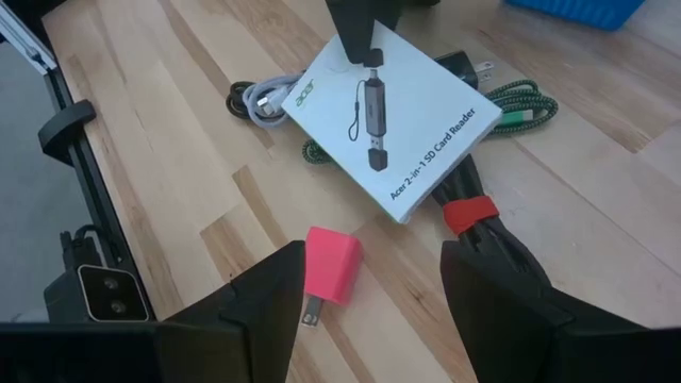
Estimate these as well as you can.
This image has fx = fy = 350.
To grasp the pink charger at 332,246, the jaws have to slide left.
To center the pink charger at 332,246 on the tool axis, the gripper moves 0.016 m left and 0.044 m down.
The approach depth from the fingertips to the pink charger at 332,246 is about 0.083 m.
